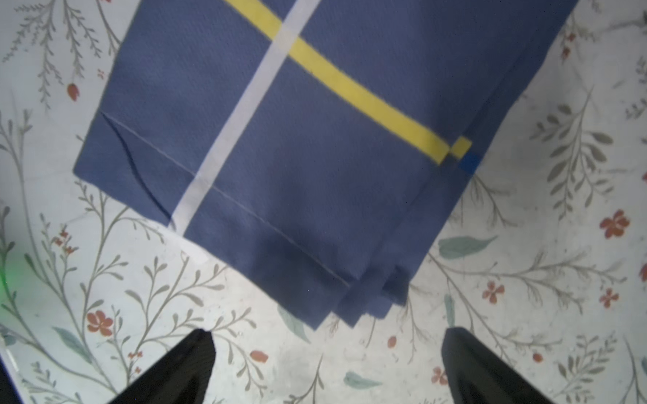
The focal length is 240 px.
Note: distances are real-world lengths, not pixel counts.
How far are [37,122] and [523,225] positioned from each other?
27.0 cm

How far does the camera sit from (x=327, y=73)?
0.354ft

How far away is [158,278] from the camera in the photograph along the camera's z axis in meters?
0.143

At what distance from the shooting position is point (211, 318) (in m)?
0.148

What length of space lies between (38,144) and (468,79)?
21.6 centimetres

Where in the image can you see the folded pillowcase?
(297, 154)

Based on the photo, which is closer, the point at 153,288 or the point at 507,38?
the point at 507,38

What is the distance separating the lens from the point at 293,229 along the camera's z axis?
0.122 metres

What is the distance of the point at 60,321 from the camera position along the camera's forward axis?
0.147 meters

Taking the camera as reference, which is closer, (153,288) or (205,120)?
(205,120)

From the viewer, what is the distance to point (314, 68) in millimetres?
107

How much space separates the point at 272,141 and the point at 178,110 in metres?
0.043

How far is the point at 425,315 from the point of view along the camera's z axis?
0.495 feet

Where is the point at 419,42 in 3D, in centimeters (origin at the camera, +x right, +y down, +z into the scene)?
(4.2, -6.5, 10.6)

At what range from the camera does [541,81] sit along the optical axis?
0.127m

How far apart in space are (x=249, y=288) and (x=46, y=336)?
0.128 metres

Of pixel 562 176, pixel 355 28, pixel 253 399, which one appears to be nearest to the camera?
pixel 355 28

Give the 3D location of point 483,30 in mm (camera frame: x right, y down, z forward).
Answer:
(70, -70, 106)
